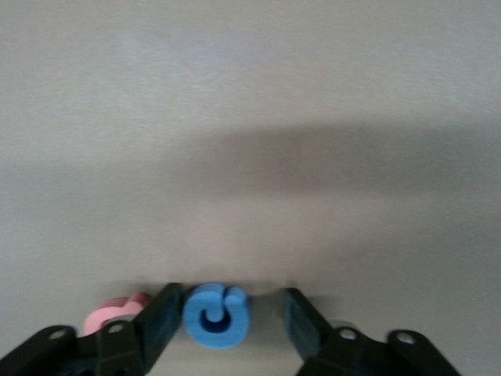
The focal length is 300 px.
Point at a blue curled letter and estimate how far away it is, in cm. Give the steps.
Position in the image: (215, 314)
Edge pixels: (182, 316), (249, 316)
Apparent size = 249 - 182 = 67 px
Actual size ~ 3.1 cm
Depth = focal length * actual size / apparent size = 300 * 3.1 / 67 = 13.9 cm
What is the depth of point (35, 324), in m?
0.157
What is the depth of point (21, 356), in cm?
9.0
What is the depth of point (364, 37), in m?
0.120
